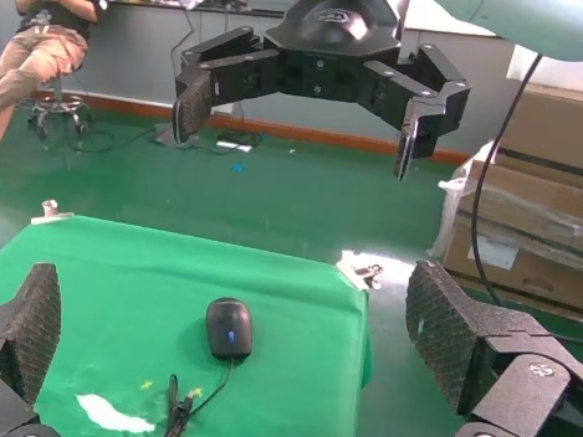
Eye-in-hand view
depth order the spot at pixel <362, 173> vs the spot at pixel <460, 262> - farther ... the spot at pixel <362, 173>
the spot at pixel <90, 140> depth ... 314 centimeters
Distance (the spot at pixel <460, 262>, the spot at pixel <210, 140>) ... 176 centimeters
the spot at pixel <71, 91> depth (from camera) ... 359 centimeters
measured depth of the spot at pixel <83, 418> ... 57 centimeters
the spot at pixel <210, 140> z distance from camera ... 333 centimeters
lens-to-spot at pixel <455, 236> distance ... 208 centimeters
